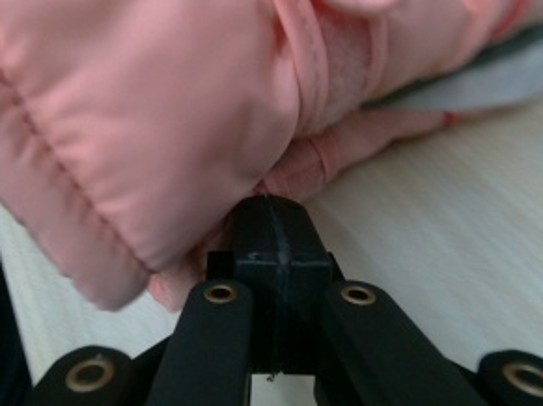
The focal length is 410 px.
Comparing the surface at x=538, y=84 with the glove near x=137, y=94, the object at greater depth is the surface at x=538, y=84.
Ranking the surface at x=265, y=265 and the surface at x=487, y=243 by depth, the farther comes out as the surface at x=487, y=243.
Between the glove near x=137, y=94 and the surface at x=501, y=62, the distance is 11.6 cm.
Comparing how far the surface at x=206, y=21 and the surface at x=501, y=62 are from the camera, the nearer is the surface at x=206, y=21.
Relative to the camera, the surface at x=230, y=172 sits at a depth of 8.1 cm.
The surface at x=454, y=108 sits 13.2 cm from the camera.
